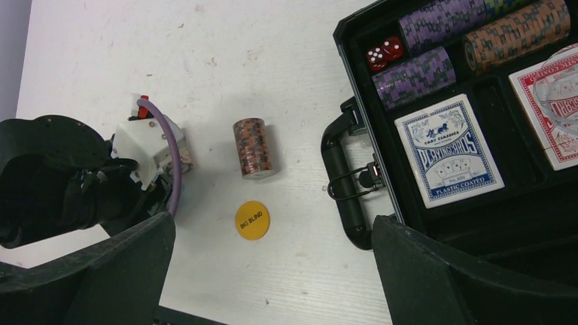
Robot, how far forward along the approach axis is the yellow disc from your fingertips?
Around 14.4 centimetres.

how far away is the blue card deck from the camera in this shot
Around 28.7 centimetres.

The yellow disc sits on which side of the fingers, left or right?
Left.

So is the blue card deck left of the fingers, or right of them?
Right.

